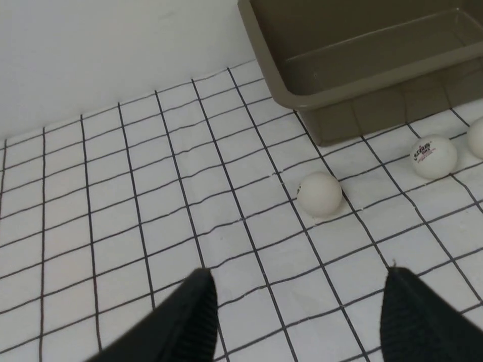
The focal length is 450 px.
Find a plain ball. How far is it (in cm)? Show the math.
Location: (319, 193)
Endpoints: (304, 178), (335, 210)
Apparent size = √((335 - 304)² + (210 - 178)²) = 45 px
Physical size ≈ 3.9 cm
Distance = focal length · physical size / apparent size = 450 · 3.9 / 45 = 39.0 cm
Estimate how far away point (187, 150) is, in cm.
49.5
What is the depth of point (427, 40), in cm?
54.7
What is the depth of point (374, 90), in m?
0.393
